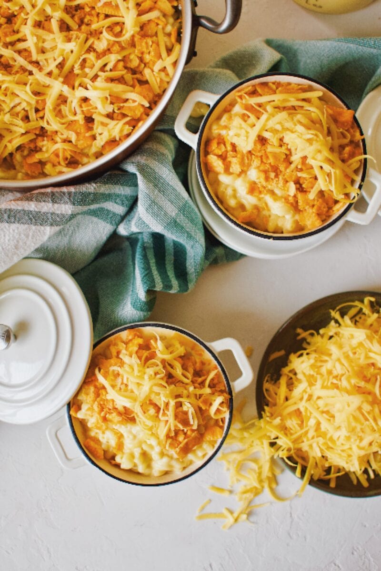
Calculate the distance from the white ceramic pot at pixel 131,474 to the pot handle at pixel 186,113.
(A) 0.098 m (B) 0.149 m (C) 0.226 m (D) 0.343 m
(C)

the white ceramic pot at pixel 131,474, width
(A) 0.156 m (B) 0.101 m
(B)

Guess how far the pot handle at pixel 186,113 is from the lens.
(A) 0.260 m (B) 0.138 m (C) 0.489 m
(C)

